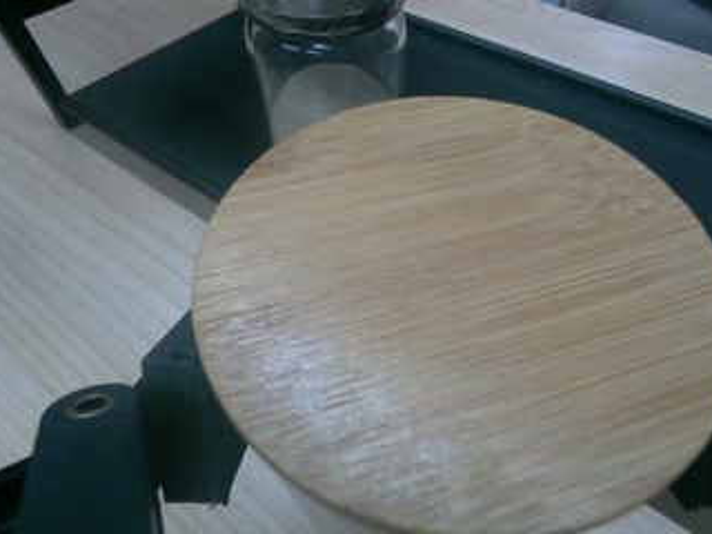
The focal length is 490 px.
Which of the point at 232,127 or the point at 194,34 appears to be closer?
the point at 232,127

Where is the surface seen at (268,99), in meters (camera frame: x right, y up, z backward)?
(-0.032, 0.062, -0.181)

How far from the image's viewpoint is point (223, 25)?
332mm

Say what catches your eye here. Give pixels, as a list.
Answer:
- lid (463, 312)

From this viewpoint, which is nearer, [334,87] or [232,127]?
[334,87]

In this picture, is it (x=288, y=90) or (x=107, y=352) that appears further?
(x=107, y=352)

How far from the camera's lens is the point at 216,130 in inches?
10.43

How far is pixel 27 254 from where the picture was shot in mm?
235

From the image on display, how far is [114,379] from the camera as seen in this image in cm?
19.5

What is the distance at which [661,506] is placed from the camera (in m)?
0.156

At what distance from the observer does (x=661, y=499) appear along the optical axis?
157 mm

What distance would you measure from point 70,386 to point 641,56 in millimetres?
386

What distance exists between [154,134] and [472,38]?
0.201 metres

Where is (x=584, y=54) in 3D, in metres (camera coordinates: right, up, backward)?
(0.159, 0.148, -0.324)

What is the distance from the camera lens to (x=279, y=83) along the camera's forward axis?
0.558 feet

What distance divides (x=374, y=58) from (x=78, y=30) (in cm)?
30.1

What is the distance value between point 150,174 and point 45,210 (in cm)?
5.2

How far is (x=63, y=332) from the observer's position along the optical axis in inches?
8.23
